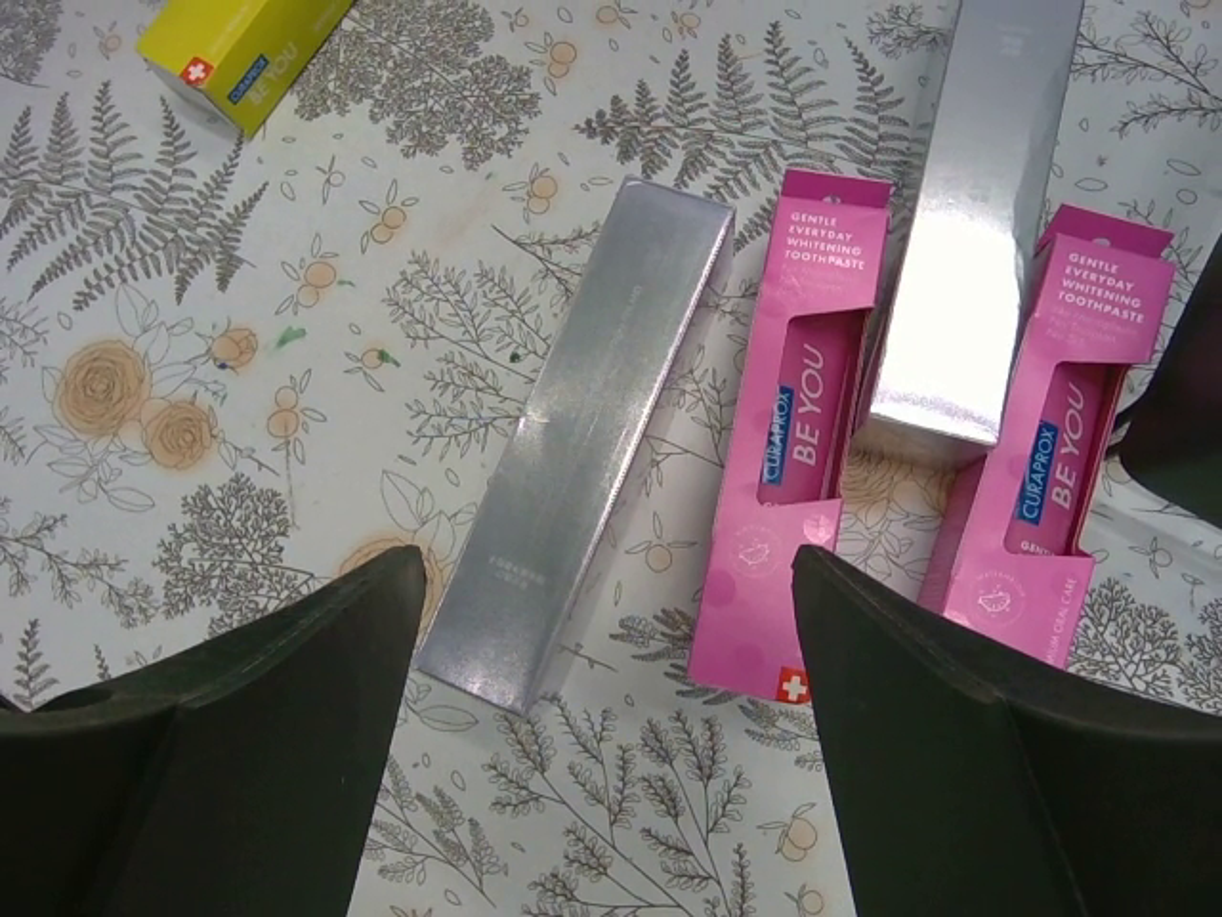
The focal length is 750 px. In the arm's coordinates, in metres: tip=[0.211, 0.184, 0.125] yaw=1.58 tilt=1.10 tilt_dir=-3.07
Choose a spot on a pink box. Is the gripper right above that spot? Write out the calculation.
Pink box: pixel (778, 505)
Going straight down, the gripper lands at: (646, 594)
Gap right in the image: about 0.042 m
Gap up in the image: about 0.025 m
Image right, in the arm's axes = (cos(yaw), sin(yaw)) = (cos(1.58), sin(1.58)) = (-0.009, 1.000)
Image up, in the arm's axes = (-sin(yaw), cos(yaw)) = (-1.000, -0.009)
Move = gap right * image right + gap up * image up = 0.042 * (-0.009, 1.000) + 0.025 * (-1.000, -0.009) = (-0.025, 0.042) m
Goal = tip + move = (0.211, 0.184) + (-0.025, 0.042) = (0.186, 0.226) m
Distance to move = sqrt((-0.025)^2 + 0.042^2) = 0.049 m
Lined up (within 0.02 m)? 0.049 >= 0.02, so no
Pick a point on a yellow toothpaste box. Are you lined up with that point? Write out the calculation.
Yellow toothpaste box: pixel (231, 56)
Going straight down, the gripper lands at: (646, 594)
Gap right in the image: about -0.152 m
Gap up in the image: about 0.198 m
Image right, in the arm's axes = (cos(yaw), sin(yaw)) = (cos(1.58), sin(1.58)) = (-0.009, 1.000)
Image up, in the arm's axes = (-sin(yaw), cos(yaw)) = (-1.000, -0.009)
Move = gap right * image right + gap up * image up = -0.152 * (-0.009, 1.000) + 0.198 * (-1.000, -0.009) = (-0.197, -0.154) m
Goal = tip + move = (0.211, 0.184) + (-0.197, -0.154) = (0.014, 0.030) m
Distance to move = sqrt((-0.197)^2 + (-0.154)^2) = 0.250 m
Lined up (within 0.02 m)? 0.250 >= 0.02, so no
